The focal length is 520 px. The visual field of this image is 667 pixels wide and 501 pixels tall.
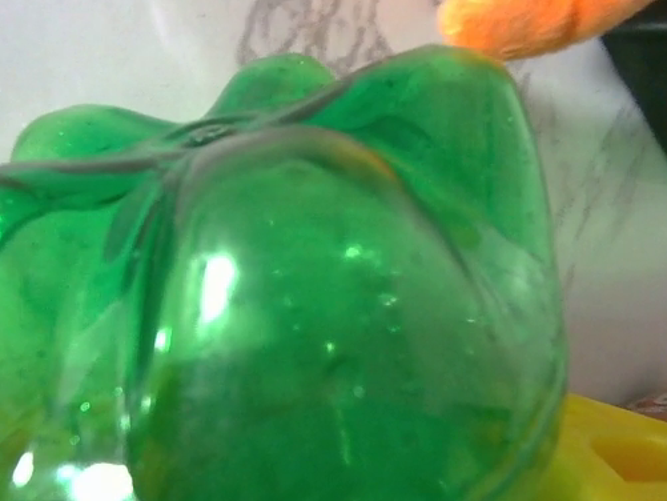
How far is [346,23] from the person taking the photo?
0.083m

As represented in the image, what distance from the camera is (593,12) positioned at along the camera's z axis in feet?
0.225

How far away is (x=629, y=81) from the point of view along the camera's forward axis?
11.9cm

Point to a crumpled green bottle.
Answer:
(245, 317)

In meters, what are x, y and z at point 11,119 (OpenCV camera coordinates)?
(-0.042, -0.017, 0.066)

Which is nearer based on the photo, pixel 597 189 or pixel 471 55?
pixel 471 55

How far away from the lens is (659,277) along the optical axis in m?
0.159

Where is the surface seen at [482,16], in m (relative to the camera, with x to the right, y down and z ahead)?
(0.019, -0.030, 0.066)

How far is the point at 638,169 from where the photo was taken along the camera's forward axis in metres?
0.136

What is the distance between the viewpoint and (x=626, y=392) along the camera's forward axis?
0.570 ft

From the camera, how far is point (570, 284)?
0.139 meters

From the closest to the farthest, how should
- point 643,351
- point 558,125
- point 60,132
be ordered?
point 60,132
point 558,125
point 643,351

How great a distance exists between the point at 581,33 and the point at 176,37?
5.6 centimetres

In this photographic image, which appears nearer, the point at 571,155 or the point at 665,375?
the point at 571,155

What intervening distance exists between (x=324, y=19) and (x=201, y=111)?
0.080 feet

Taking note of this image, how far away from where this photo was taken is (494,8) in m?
0.066

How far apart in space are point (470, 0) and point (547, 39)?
1.2 cm
